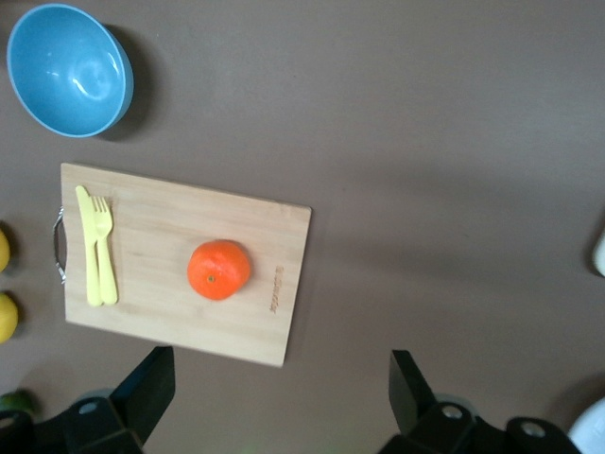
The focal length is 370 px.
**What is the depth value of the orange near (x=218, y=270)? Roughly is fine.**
44 centimeters

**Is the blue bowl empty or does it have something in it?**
Empty

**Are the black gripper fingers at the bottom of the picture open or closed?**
Open, spread wide apart

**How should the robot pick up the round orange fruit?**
Grip it gently around its sides so it isn't squashed and doesn't roll away.

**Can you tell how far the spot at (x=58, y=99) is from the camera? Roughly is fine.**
43 centimeters

